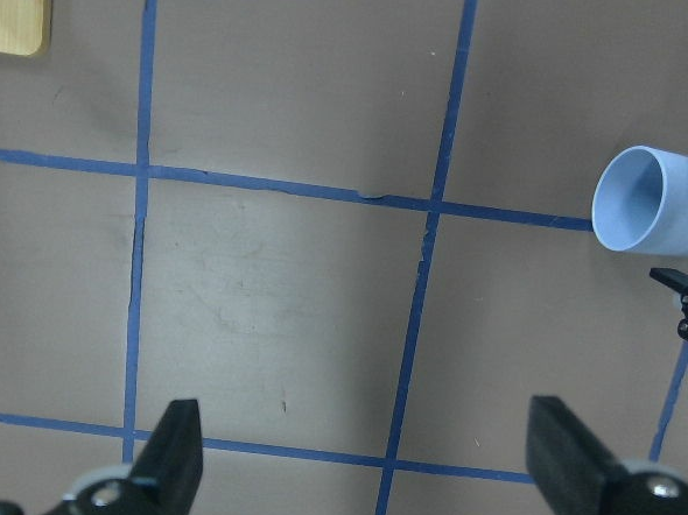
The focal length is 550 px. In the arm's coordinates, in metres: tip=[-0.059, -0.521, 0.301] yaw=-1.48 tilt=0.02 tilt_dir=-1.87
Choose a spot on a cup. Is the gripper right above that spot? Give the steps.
Cup: pixel (639, 203)
Spot straight below the gripper: (340, 246)
Gap right in the image ≈ 0.232 m
Gap up in the image ≈ 0.035 m
Image right, in the arm's axes = (cos(yaw), sin(yaw)) = (cos(-1.48), sin(-1.48)) = (0.091, -0.996)
Image up, in the arm's axes = (-sin(yaw), cos(yaw)) = (0.996, 0.091)
Move = gap right * image right + gap up * image up = 0.232 * (0.091, -0.996) + 0.035 * (0.996, 0.091) = (0.056, -0.228) m
Goal = tip + move = (-0.059, -0.521) + (0.056, -0.228) = (-0.003, -0.749) m
Length of the move = sqrt(0.056^2 + (-0.228)^2) = 0.235 m
Lined up (within 0.02 m)? 0.235 >= 0.02, so no
